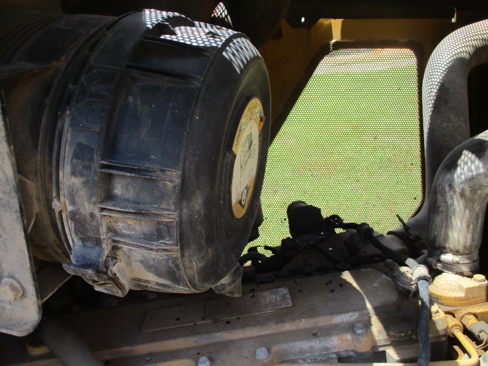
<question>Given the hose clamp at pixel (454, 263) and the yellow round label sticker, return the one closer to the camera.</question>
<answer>the yellow round label sticker</answer>
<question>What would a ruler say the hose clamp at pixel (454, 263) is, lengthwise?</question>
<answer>about 0.087 m</answer>
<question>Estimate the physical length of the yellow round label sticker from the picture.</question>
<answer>about 0.166 m</answer>
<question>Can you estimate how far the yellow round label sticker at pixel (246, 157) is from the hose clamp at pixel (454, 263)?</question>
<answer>about 0.418 m</answer>
